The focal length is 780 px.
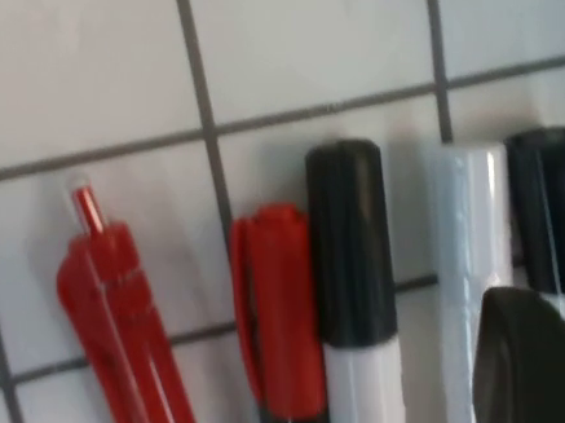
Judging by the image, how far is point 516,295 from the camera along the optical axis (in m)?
0.108

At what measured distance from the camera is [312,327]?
5.50 inches

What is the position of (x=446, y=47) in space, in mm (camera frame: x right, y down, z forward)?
(31, -31, 145)

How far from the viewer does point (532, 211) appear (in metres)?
0.146

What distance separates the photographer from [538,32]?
0.148 meters

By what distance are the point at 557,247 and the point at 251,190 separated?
0.058 m

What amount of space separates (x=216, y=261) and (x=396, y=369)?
38 mm

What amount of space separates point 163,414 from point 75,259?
3.2cm

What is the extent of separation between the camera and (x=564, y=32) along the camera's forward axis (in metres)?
0.149

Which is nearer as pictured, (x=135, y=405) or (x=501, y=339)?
(x=501, y=339)

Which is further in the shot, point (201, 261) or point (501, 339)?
point (201, 261)

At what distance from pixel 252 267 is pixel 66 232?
0.111 feet

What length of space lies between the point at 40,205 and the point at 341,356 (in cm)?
5.9

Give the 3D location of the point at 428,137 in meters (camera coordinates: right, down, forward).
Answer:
(0.028, -0.014, 0.148)

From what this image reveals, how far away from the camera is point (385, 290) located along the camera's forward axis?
138mm

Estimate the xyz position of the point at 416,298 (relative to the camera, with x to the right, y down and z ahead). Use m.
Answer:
(0.026, 0.016, 0.150)

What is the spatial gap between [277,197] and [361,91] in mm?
25

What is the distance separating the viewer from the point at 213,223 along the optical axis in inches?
5.68

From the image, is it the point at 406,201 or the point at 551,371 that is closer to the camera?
the point at 551,371

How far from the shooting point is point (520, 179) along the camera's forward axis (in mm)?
145

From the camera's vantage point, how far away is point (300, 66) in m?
0.142
